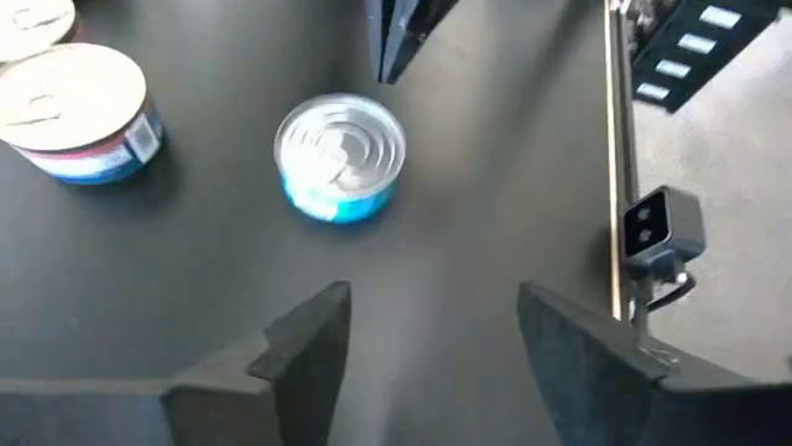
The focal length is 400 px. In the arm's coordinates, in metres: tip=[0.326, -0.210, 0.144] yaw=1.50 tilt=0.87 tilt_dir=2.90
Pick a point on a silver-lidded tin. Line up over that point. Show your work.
Silver-lidded tin: at (339, 140)
Where the gripper would land: (368, 377)
Gap right in the image ≈ -0.030 m
Gap up in the image ≈ 0.142 m
Image right, in the arm's axes = (cos(yaw), sin(yaw)) = (cos(1.50), sin(1.50)) = (0.071, 0.997)
Image up, in the arm's axes = (-sin(yaw), cos(yaw)) = (-0.997, 0.071)
Move = gap right × image right + gap up × image up = -0.030 × (0.071, 0.997) + 0.142 × (-0.997, 0.071) = (-0.144, -0.020) m
Goal = tip + move = (0.326, -0.210) + (-0.144, -0.020) = (0.182, -0.230) m
Distance to move = √((-0.144)² + (-0.020)²) = 0.145 m
Lined up already (within 0.02 m)? 0.145 ≥ 0.02, so no
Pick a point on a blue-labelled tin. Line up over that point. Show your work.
Blue-labelled tin: at (81, 124)
Where the gripper would land: (368, 377)
Gap right in the image ≈ -0.183 m
Gap up in the image ≈ 0.130 m
Image right, in the arm's axes = (cos(yaw), sin(yaw)) = (cos(1.50), sin(1.50)) = (0.071, 0.997)
Image up, in the arm's axes = (-sin(yaw), cos(yaw)) = (-0.997, 0.071)
Move = gap right × image right + gap up × image up = -0.183 × (0.071, 0.997) + 0.130 × (-0.997, 0.071) = (-0.143, -0.173) m
Goal = tip + move = (0.326, -0.210) + (-0.143, -0.173) = (0.183, -0.383) m
Distance to move = √((-0.143)² + (-0.173)²) = 0.224 m
Lined up already (within 0.02 m)? 0.224 ≥ 0.02, so no
